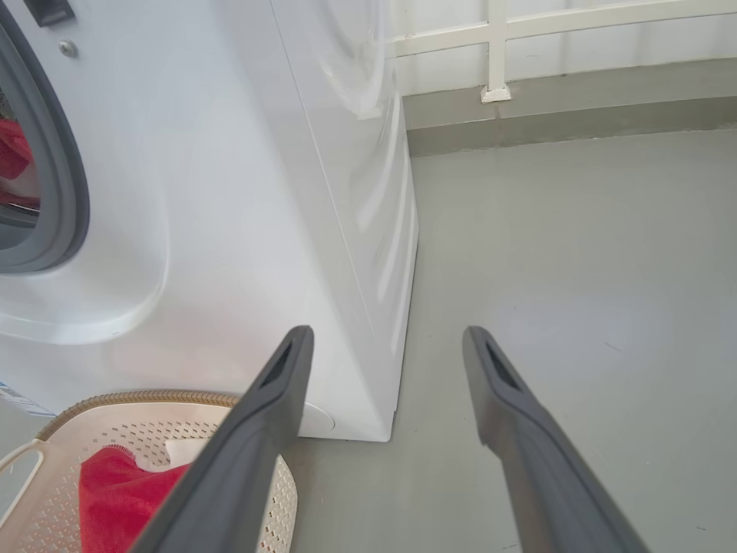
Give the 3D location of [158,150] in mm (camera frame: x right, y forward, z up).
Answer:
(-108, 192, 65)

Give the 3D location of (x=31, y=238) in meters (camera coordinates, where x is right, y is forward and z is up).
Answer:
(-0.258, 0.282, 0.029)

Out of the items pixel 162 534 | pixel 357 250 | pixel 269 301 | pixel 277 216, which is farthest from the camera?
pixel 357 250

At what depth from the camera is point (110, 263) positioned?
28.9 cm

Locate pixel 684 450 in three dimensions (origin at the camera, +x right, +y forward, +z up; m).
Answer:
(0.317, 0.360, -0.175)

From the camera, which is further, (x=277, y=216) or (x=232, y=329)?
(x=232, y=329)

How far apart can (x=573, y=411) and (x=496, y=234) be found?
0.333 metres

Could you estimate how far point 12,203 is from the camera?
1.132 ft

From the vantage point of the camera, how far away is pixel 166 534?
0.167 feet

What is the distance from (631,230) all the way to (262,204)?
2.053 ft

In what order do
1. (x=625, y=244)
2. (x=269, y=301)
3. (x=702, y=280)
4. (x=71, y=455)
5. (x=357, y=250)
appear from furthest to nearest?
(x=625, y=244) > (x=702, y=280) > (x=71, y=455) > (x=357, y=250) > (x=269, y=301)

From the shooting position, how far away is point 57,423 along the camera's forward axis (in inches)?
15.34

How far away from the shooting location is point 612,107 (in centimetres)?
77.4

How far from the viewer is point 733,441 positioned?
354 millimetres

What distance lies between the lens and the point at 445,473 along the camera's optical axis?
1.297 ft

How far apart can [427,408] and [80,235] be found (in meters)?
0.387

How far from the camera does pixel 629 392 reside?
1.359 ft

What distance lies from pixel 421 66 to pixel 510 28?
0.222 meters

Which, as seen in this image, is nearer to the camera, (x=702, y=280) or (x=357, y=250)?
(x=357, y=250)

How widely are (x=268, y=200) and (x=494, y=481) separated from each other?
14.11 inches

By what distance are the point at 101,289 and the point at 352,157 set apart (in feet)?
0.782

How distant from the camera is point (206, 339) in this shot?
0.312 meters

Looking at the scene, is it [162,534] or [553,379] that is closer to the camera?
[162,534]
